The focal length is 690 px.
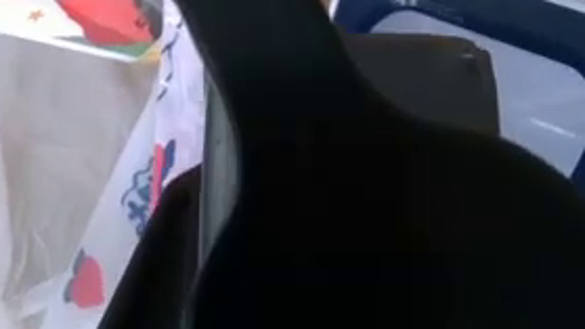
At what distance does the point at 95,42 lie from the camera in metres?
0.27

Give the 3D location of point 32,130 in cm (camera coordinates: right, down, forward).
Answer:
(-13.8, -1.8, 36.3)

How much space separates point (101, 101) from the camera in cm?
33.9

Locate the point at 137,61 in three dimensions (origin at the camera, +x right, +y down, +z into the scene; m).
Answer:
(-0.067, -0.044, 0.298)

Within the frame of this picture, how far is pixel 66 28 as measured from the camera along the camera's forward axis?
0.25m

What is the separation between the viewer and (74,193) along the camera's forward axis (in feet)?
1.13

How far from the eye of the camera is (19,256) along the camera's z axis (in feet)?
1.17

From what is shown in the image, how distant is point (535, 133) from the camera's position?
15.8 cm

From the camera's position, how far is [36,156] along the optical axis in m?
0.36

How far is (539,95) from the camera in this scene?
15.8 centimetres

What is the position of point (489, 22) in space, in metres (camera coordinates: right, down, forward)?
(0.046, -0.033, 0.167)

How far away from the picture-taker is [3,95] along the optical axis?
36.2 centimetres
